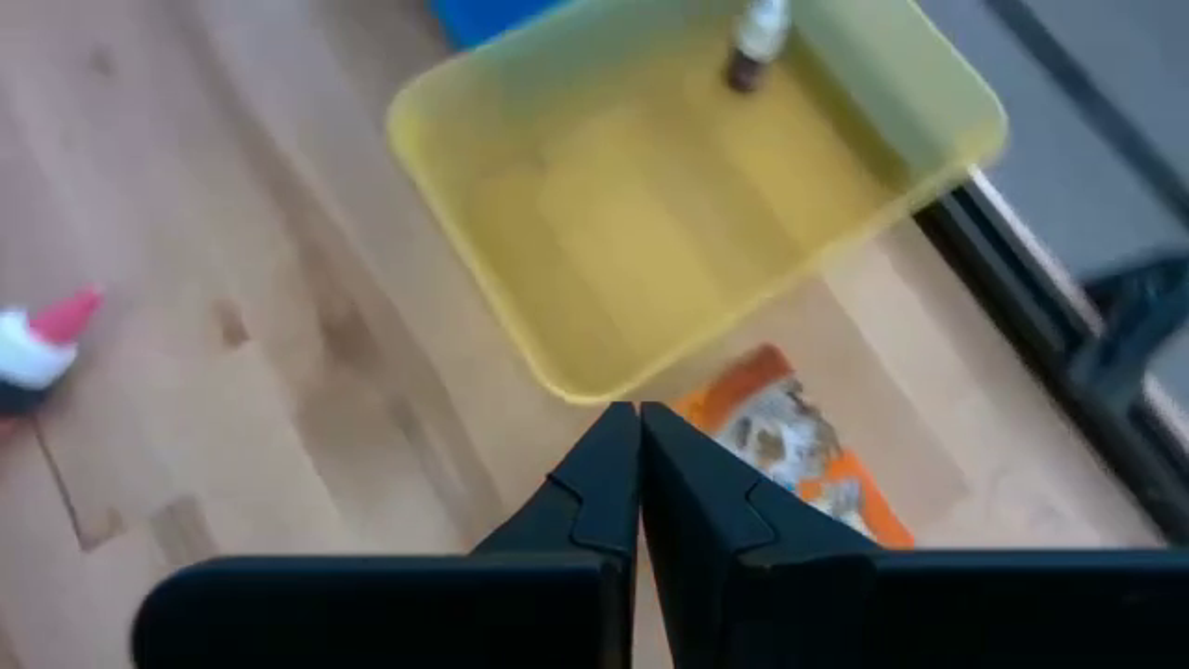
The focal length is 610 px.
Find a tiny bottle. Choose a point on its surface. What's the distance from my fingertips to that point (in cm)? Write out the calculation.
Where the fingertips would meet: at (649, 435), depth ~ 10.9 cm
Tiny bottle: at (762, 34), depth ~ 24.3 cm
Forward = object depth - fingertip depth = 24.3 - 10.9 = 13.4 cm
Right of the fingertips ~ 5.9 cm
Down from the fingertips ~ -13.9 cm
Total distance = sqrt(forward**2 + right**2 + down**2) = sqrt(13.4**2 + 5.9**2 + (-13.9)**2) = 20.2 cm
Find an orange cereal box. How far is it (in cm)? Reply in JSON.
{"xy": [749, 409], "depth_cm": 20.2}
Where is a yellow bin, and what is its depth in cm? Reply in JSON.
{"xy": [641, 194], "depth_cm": 26.4}
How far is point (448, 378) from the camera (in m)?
0.243
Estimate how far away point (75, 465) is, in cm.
23.2
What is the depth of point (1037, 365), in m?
0.247
